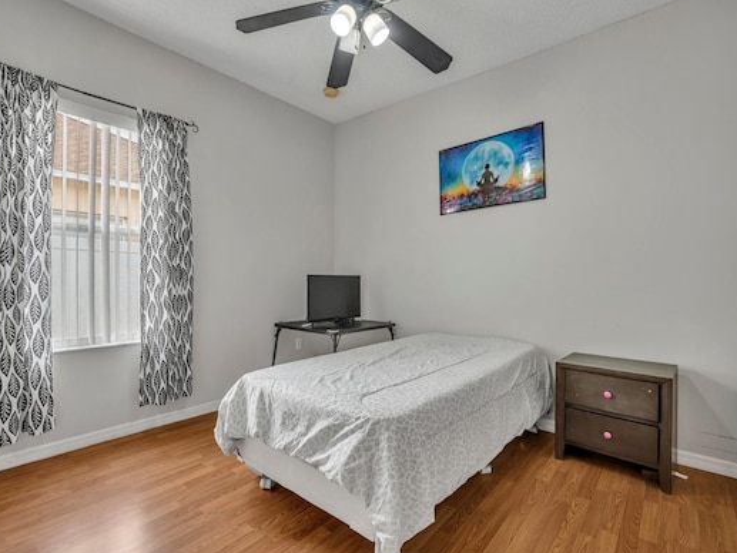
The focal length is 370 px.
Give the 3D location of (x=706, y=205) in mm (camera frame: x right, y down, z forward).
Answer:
(2006, -418, 2214)

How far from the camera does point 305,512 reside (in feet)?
5.94

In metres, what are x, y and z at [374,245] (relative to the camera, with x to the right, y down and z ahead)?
(0.06, -0.32, 3.92)

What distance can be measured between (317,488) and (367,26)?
2198 millimetres

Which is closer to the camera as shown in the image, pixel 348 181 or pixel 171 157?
pixel 171 157

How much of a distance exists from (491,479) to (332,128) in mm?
3772

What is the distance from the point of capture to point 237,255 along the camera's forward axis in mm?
3380

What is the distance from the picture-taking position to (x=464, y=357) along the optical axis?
2.42 meters

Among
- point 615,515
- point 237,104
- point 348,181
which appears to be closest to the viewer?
point 615,515

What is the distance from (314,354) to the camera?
4.01m

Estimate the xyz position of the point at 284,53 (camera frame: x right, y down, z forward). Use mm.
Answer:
(-652, -1729, 2925)

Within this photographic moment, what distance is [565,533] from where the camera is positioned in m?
1.64

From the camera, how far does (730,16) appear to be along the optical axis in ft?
7.08

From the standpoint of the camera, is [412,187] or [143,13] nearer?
[143,13]

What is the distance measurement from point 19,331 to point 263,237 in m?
1.87

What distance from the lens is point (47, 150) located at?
2.28 metres

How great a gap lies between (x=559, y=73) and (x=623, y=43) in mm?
398

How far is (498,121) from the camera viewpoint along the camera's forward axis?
3060 mm

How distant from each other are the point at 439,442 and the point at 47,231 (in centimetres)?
253

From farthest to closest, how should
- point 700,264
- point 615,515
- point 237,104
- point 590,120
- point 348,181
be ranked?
point 348,181 > point 237,104 > point 590,120 > point 700,264 > point 615,515

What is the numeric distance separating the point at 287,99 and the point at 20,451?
134 inches

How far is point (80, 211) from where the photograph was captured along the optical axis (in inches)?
99.0

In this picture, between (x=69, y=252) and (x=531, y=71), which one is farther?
(x=531, y=71)
